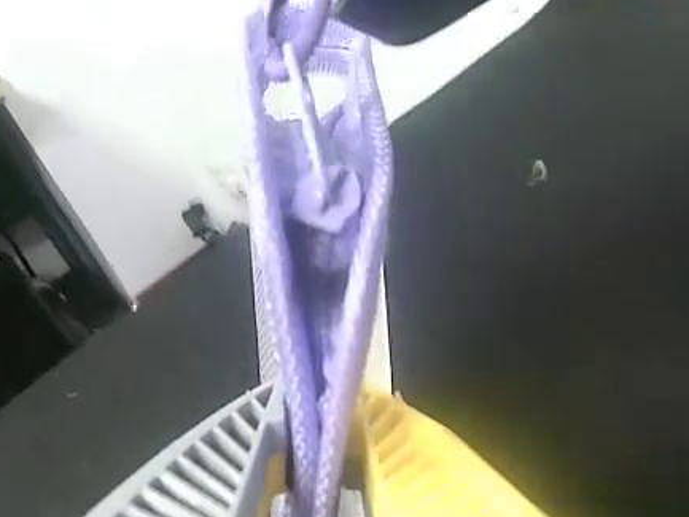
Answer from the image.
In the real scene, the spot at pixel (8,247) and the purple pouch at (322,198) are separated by 179cm, point to point.
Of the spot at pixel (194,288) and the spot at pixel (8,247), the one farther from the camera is the spot at pixel (8,247).
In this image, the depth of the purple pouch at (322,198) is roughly 13cm.
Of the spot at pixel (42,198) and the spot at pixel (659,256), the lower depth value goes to the spot at pixel (659,256).
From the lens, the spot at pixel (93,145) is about 179cm away.
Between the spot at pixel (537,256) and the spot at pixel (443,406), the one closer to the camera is the spot at pixel (443,406).
